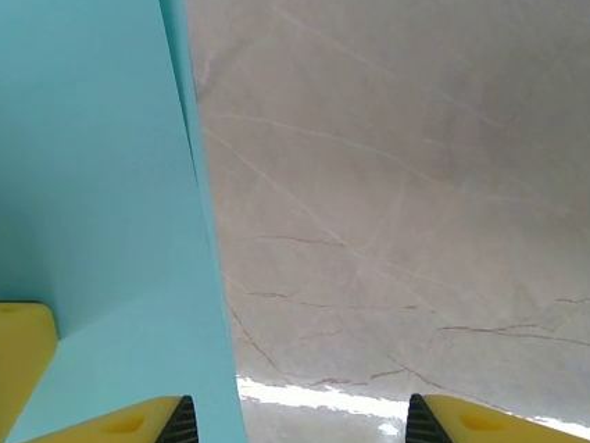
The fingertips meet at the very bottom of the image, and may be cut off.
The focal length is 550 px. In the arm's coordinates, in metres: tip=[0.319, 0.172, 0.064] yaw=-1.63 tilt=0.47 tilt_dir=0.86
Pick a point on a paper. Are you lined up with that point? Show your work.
Paper: at (53, 124)
Going straight down, the gripper lands at: (378, 316)
Offset right in the picture ≈ -0.094 m
Offset up in the picture ≈ 0.052 m
Picture right, in the arm's axes = (cos(yaw), sin(yaw)) = (cos(-1.63), sin(-1.63)) = (-0.059, -0.998)
Picture up, in the arm's axes = (-sin(yaw), cos(yaw)) = (0.998, -0.059)
Move = offset right × picture right + offset up × picture up = -0.094 × (-0.059, -0.998) + 0.052 × (0.998, -0.059) = (0.057, 0.091) m
Target = tip + move = (0.319, 0.172) + (0.057, 0.091) = (0.376, 0.263) m
Distance to move = √(0.057² + 0.091²) = 0.107 m
Lined up (within 0.02 m)? 0.107 ≥ 0.02, so no
